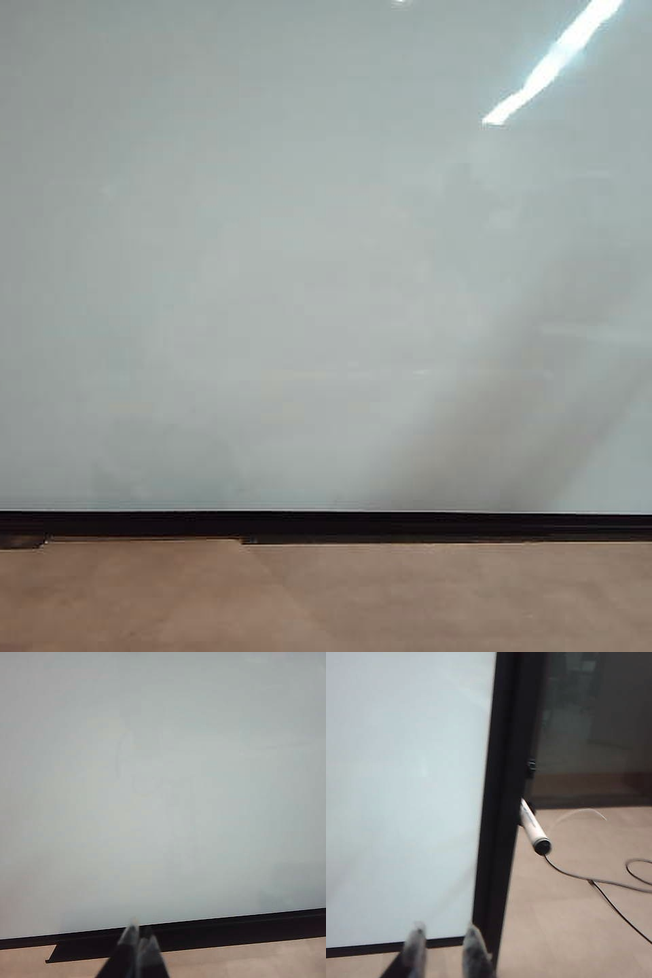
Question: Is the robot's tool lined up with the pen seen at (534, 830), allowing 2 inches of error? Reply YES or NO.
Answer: NO

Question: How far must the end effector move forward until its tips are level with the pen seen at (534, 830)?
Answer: 6.7 inches

